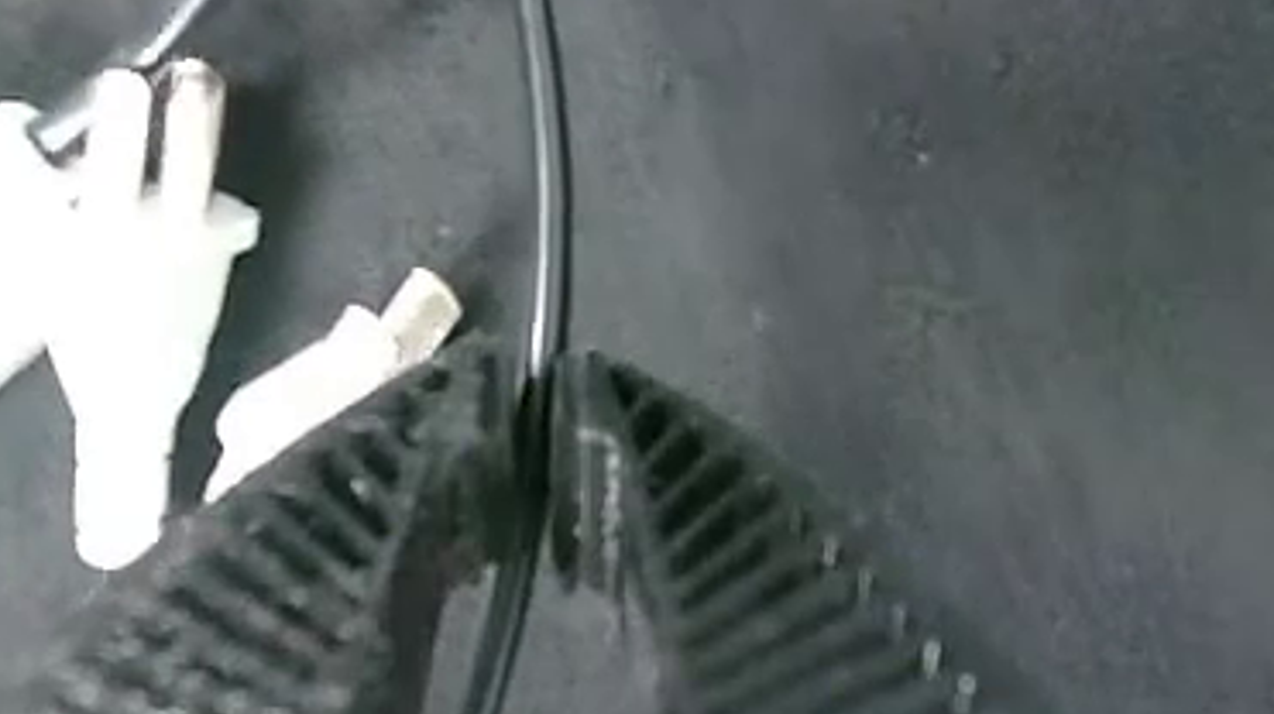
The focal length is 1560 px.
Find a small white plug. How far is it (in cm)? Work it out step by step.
Position in the image: (334, 372)
Endpoints: (220, 444), (449, 292)
Size in the image = √((449 − 220)² + (444 − 292)²) = 275 px
Physical size ≈ 2.8 cm
Distance from the camera = focal length × physical size ÷ size in the image = 1560 × 2.8 ÷ 275 = 15.9 cm
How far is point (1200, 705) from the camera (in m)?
0.162
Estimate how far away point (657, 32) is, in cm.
15.9
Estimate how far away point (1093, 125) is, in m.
0.153
